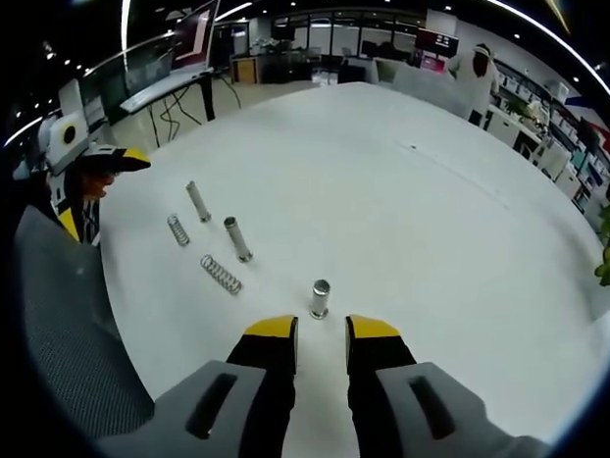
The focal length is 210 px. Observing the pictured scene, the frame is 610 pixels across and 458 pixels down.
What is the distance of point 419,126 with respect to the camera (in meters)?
0.487

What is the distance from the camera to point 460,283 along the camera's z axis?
0.183 m

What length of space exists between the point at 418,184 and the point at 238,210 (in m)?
0.276

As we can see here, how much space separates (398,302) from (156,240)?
0.993 ft

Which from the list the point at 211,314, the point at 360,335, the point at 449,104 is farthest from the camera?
the point at 449,104

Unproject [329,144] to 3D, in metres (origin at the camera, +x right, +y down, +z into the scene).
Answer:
(0.045, -0.163, 0.376)

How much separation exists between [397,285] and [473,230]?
169 mm

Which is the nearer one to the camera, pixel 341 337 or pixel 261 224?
pixel 341 337

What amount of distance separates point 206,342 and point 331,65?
4875 mm

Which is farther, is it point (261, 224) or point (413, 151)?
point (413, 151)

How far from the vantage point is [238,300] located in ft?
0.603

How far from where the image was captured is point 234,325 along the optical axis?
0.551 ft

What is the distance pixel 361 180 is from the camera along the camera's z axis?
0.299 meters

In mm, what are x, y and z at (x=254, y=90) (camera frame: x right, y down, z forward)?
(-1039, -2755, 3404)

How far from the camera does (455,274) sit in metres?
0.191

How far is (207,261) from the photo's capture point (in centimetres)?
20.9

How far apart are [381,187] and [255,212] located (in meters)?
0.182

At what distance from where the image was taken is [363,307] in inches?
6.96

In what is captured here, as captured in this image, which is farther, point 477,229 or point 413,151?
point 413,151

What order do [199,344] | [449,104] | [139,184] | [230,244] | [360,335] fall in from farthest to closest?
[449,104], [139,184], [230,244], [199,344], [360,335]

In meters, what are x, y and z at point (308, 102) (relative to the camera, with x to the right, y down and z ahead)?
(0.007, -0.401, 0.573)

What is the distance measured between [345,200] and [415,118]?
511 mm

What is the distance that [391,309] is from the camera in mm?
173
